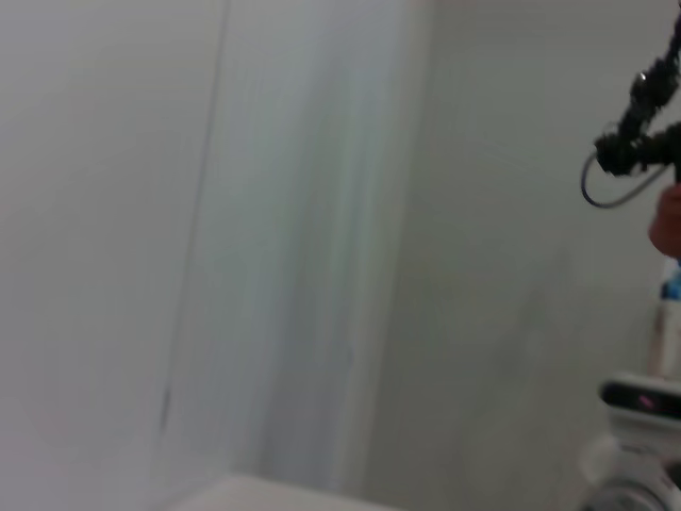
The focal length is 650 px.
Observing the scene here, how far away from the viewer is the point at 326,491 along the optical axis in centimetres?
131.1

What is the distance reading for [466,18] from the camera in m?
1.607

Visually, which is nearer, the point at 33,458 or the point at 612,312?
the point at 33,458

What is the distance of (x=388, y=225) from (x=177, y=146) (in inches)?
34.37

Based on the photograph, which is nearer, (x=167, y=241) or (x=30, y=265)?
(x=30, y=265)

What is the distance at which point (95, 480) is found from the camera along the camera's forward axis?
606 millimetres

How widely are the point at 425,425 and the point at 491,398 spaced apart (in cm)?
17.3

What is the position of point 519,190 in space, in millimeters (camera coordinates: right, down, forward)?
(446, -165, 1563)

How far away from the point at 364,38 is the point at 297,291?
456 mm

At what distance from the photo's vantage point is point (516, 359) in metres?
1.551

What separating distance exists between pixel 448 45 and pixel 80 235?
1.291m

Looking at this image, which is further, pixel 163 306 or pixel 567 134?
pixel 567 134

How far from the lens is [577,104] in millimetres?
1542

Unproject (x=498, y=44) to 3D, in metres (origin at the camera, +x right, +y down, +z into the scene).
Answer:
(0.400, -0.522, 1.589)

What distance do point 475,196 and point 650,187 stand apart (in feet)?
1.279

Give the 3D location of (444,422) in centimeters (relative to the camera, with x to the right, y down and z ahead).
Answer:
(26.9, 40.0, 158.8)

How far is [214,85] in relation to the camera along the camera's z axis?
2.278 ft

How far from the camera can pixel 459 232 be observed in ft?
5.213

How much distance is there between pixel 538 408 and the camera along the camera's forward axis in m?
1.541

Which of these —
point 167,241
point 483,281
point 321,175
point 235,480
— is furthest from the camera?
point 483,281

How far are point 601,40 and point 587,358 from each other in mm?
743

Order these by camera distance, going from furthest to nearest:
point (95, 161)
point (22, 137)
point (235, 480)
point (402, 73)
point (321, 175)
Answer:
point (402, 73) > point (321, 175) > point (235, 480) > point (95, 161) > point (22, 137)

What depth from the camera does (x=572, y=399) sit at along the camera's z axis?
152.6 cm
